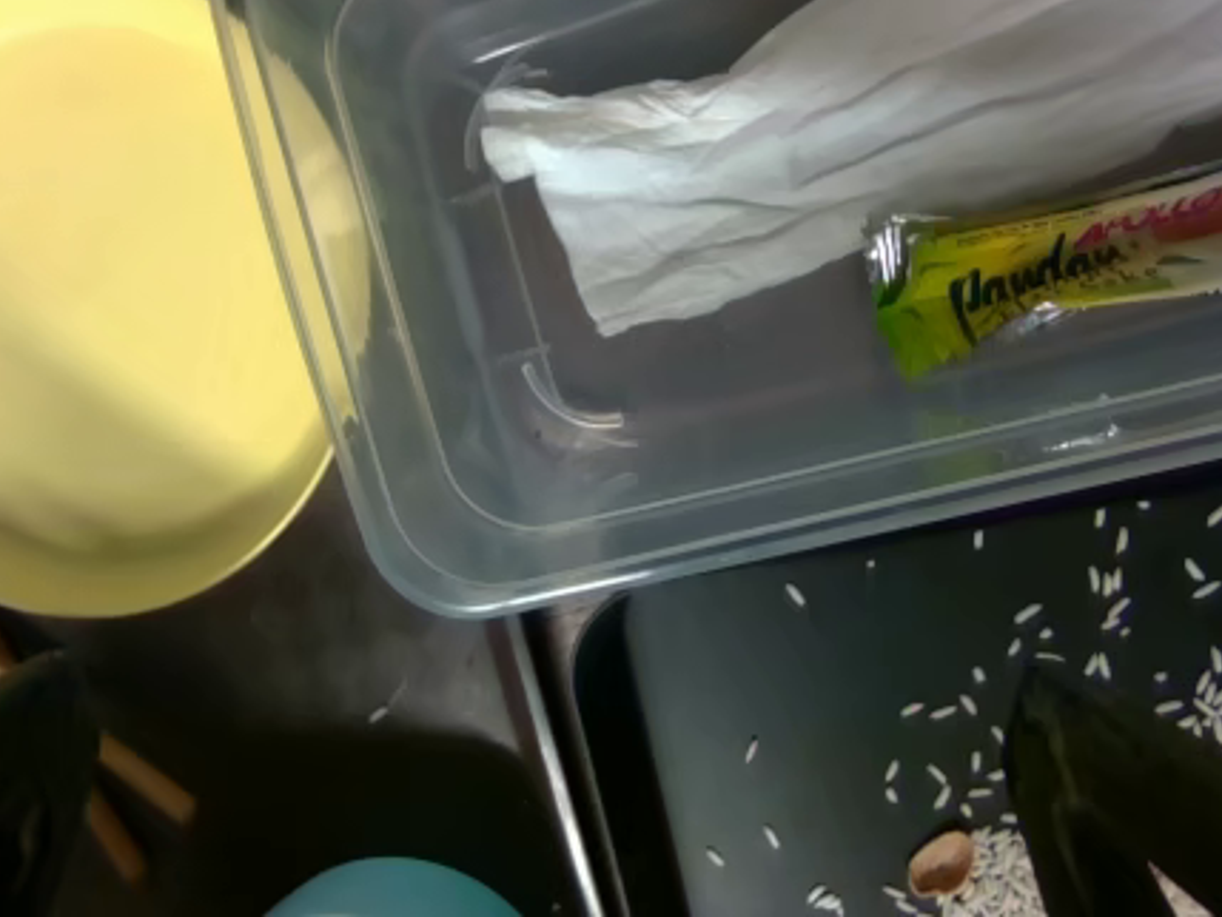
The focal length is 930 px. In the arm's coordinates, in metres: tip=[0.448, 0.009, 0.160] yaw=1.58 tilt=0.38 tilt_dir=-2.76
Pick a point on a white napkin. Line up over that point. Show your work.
White napkin: at (1095, 18)
Spot straight below the gripper: (596, 576)
Error right in the picture ≈ 0.107 m
Error up in the picture ≈ 0.115 m
Picture right, in the arm's axes = (cos(yaw), sin(yaw)) = (cos(1.58), sin(1.58)) = (-0.009, 1.000)
Picture up, in the arm's axes = (-sin(yaw), cos(yaw)) = (-1.000, -0.009)
Move = error right · picture right + error up · picture up = 0.107 · (-0.009, 1.000) + 0.115 · (-1.000, -0.009) = (-0.116, 0.106) m
New position = tip + move = (0.448, 0.009) + (-0.116, 0.106) = (0.332, 0.115) m
Length of the move = √((-0.116)² + 0.106²) = 0.157 m
Lined up before moving (within 0.02 m)? 0.157 ≥ 0.02, so no
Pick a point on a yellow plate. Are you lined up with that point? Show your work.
Yellow plate: at (44, 363)
Spot straight below the gripper: (596, 576)
Error right in the picture ≈ -0.180 m
Error up in the picture ≈ 0.032 m
Picture right, in the arm's axes = (cos(yaw), sin(yaw)) = (cos(1.58), sin(1.58)) = (-0.009, 1.000)
Picture up, in the arm's axes = (-sin(yaw), cos(yaw)) = (-1.000, -0.009)
Move = error right · picture right + error up · picture up = -0.180 · (-0.009, 1.000) + 0.032 · (-1.000, -0.009) = (-0.030, -0.180) m
New position = tip + move = (0.448, 0.009) + (-0.030, -0.180) = (0.418, -0.171) m
Length of the move = √((-0.030)² + (-0.180)²) = 0.182 m
Lined up (within 0.02 m)? 0.182 ≥ 0.02, so no
